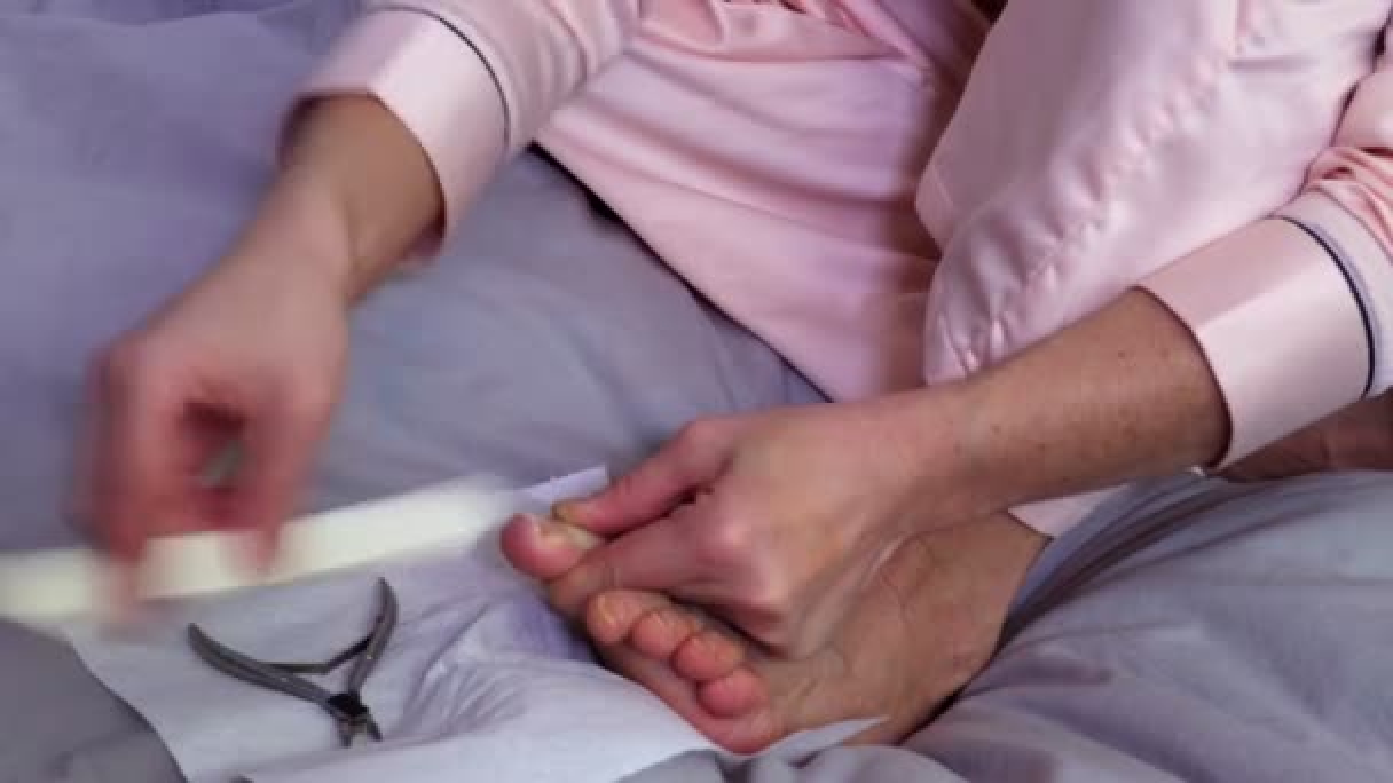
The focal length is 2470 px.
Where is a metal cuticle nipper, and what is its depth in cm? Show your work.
Location: (305, 687)
Endpoints: (193, 651), (372, 671)
Size in pixels = sqrt((372 - 193)^2 + (671 - 651)^2) = 180 px
Physical size ≈ 5.5 cm
Distance = focal length * physical size / size in pixels = 2470 * 5.5 / 180 = 75.5 cm
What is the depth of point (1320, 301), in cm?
81.0
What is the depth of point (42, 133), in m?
0.92
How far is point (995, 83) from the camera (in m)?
0.89
